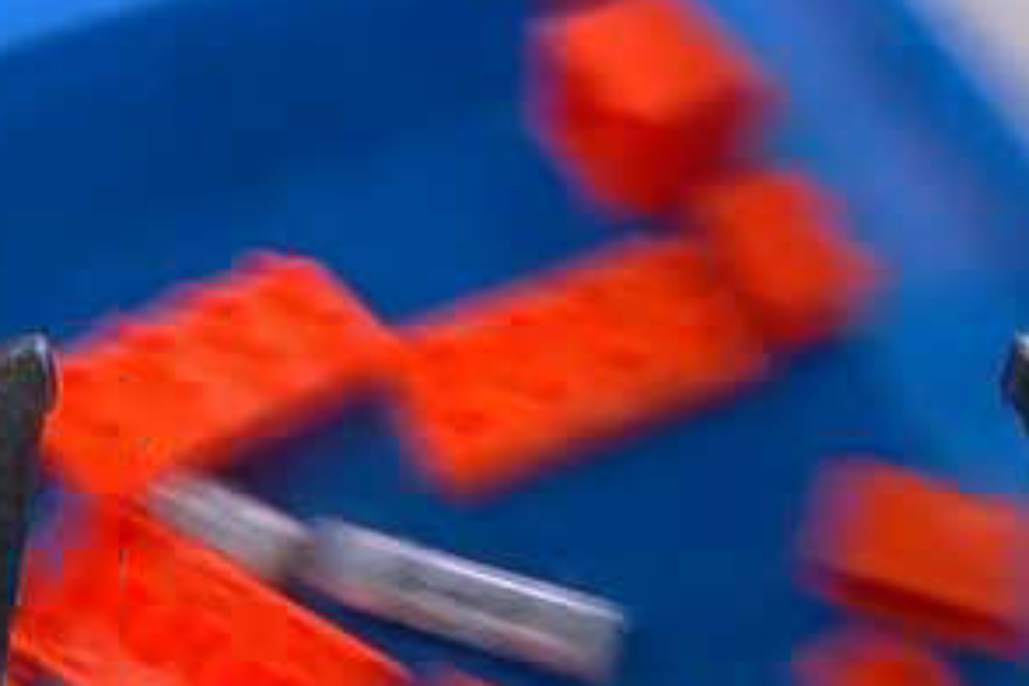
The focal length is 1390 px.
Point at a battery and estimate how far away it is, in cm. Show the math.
Position in the image: (558, 628)
Edges: (312, 556), (618, 646)
Size in pixels = √((618 - 312)² + (646 - 556)²) = 319 px
Real size ≈ 5.1 cm
Distance from the camera = focal length · real size / size in pixels = 1390 · 5.1 / 319 = 22.2 cm
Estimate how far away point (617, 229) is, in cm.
26.3
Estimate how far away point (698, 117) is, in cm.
24.7
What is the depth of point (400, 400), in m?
0.242
